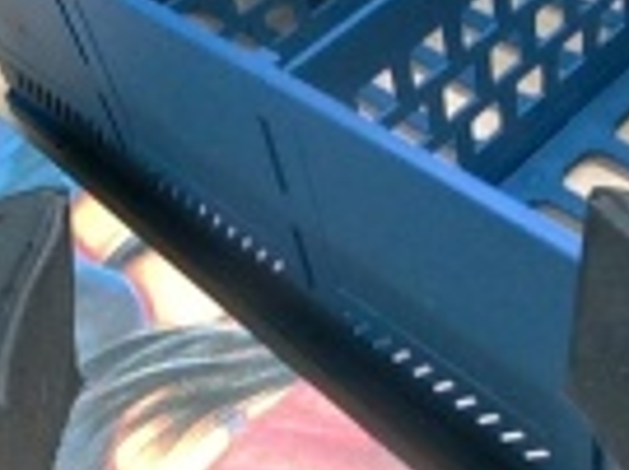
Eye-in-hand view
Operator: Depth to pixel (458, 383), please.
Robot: Approx. 228 mm
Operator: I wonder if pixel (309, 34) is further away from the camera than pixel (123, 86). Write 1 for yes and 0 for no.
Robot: 1
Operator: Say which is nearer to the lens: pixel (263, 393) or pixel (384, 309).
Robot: Pixel (263, 393)
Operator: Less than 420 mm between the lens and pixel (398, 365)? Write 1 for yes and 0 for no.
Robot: 1
